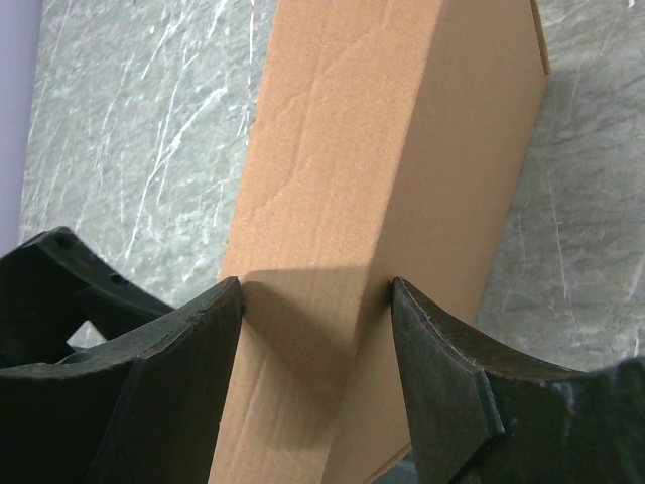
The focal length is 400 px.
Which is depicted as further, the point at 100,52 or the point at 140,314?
the point at 100,52

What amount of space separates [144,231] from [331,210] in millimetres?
430

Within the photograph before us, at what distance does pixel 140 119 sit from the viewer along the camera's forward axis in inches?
20.74

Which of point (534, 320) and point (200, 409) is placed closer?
point (200, 409)

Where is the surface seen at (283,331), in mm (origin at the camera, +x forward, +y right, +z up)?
(139, -16, -32)

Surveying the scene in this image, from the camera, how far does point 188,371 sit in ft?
0.307

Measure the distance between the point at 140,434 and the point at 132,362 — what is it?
0.013m

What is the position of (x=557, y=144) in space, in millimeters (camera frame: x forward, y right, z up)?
(279, 162, 68)

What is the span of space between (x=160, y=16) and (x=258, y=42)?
0.198m

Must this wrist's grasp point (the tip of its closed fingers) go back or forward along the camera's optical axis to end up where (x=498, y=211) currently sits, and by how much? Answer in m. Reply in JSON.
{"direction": "forward", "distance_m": 0.116}

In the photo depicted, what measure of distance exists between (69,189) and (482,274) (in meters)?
0.608

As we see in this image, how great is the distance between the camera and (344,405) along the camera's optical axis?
0.130 metres

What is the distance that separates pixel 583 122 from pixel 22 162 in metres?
0.840

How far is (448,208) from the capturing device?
17.9 cm

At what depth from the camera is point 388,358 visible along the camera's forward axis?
0.157 metres

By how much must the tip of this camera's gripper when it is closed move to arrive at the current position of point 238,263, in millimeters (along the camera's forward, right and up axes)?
(1, -29, 9)

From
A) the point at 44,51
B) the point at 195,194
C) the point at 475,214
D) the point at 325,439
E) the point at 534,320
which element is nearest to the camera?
the point at 325,439

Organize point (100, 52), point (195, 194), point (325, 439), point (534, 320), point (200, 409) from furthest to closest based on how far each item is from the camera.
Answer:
point (100, 52)
point (195, 194)
point (534, 320)
point (325, 439)
point (200, 409)

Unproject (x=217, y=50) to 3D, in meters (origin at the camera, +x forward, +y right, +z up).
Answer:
(0.468, -0.134, 0.224)

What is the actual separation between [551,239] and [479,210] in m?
0.086

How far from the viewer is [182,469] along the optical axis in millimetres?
91

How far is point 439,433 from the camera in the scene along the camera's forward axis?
0.271ft

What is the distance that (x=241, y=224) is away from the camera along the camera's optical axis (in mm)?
151

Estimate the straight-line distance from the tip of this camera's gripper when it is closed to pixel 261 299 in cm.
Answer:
2.0

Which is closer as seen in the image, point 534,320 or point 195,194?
point 534,320

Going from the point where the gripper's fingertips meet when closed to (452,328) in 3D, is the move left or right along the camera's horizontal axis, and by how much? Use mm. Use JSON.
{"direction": "right", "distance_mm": 35}

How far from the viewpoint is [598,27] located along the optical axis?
0.902 feet
